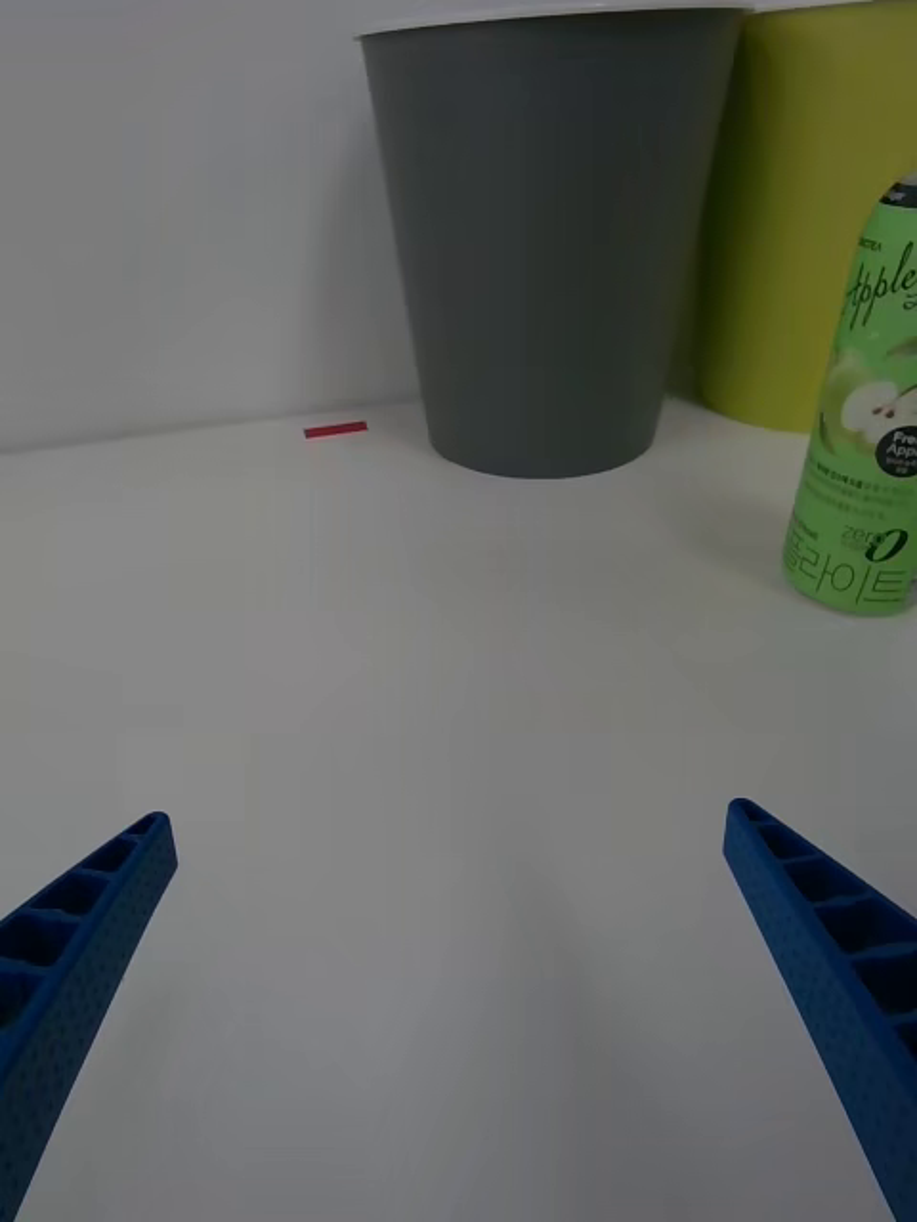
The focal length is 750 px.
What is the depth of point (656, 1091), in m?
0.180
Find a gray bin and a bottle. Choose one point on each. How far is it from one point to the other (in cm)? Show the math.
Gray bin: pixel (549, 230), depth ≈ 37.6 cm
Bottle: pixel (864, 449), depth ≈ 29.4 cm
Gap in the image plane ≈ 17.2 cm
Depth gap = 37.6 − 29.4 = 8.2 cm
Straight-line distance = √(gap in the image plane² + depth gap²) = √(17.2² + 8.2²) = 19.1 cm
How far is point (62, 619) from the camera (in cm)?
36.5
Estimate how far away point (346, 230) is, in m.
0.514
